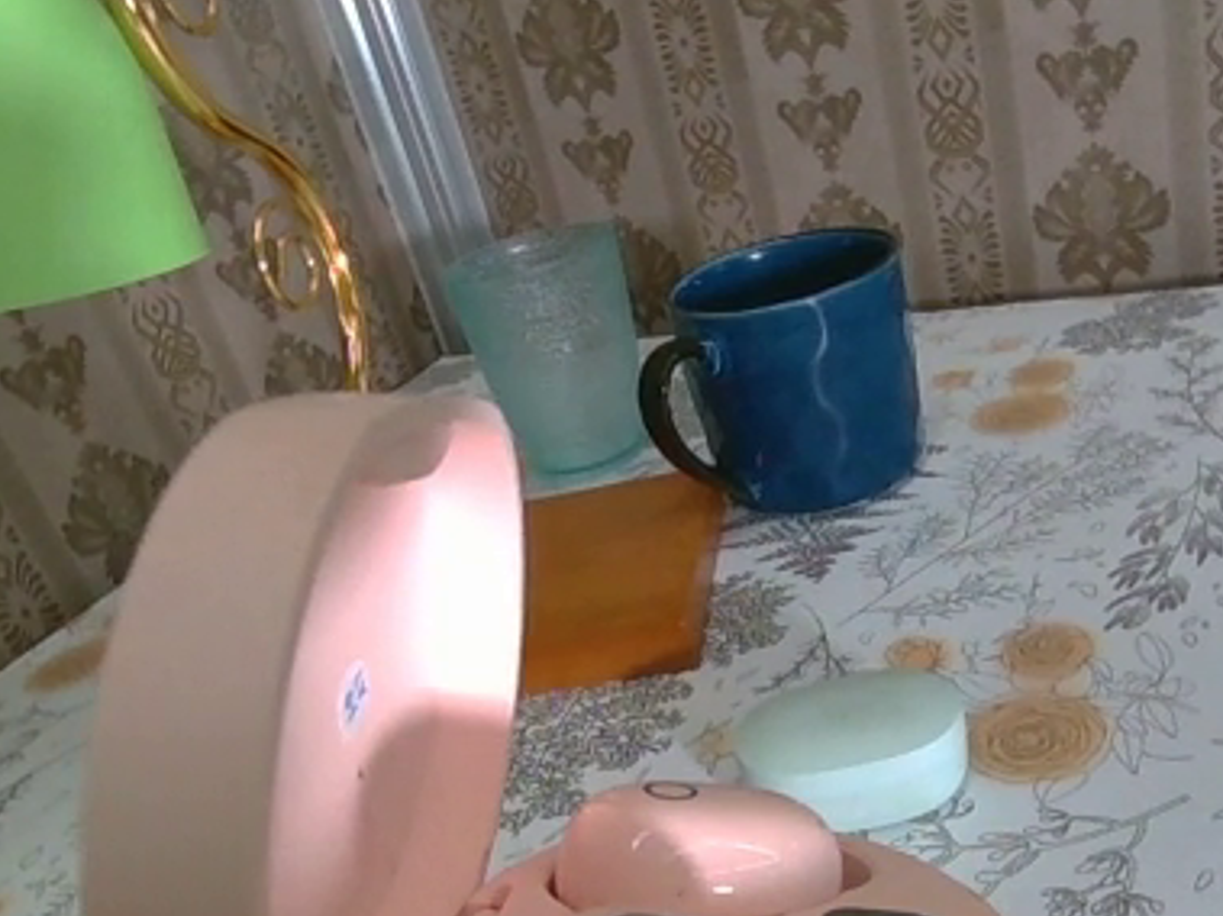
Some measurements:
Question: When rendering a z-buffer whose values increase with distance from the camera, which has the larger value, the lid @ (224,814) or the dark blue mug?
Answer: the dark blue mug

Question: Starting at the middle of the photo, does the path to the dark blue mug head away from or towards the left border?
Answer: away from

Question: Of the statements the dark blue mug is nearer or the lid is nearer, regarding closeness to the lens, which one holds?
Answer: the lid is nearer

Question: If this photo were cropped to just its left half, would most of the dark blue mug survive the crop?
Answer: no

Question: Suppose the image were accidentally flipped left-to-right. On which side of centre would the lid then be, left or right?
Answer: right

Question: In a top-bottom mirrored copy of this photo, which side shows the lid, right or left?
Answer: left

